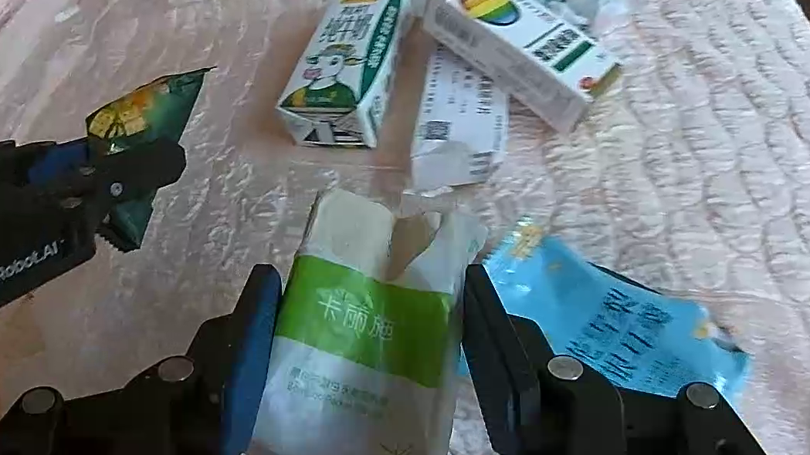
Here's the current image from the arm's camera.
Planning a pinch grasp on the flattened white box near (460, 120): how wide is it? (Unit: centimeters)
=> Roughly 4.5 centimeters.
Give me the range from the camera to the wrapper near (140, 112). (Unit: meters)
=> Roughly 0.181 meters.
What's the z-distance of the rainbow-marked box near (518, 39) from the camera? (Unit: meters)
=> Roughly 0.222 meters.
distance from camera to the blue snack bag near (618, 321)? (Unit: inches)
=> Roughly 5.9 inches.
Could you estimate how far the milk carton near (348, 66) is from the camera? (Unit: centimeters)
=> Roughly 24.9 centimeters.
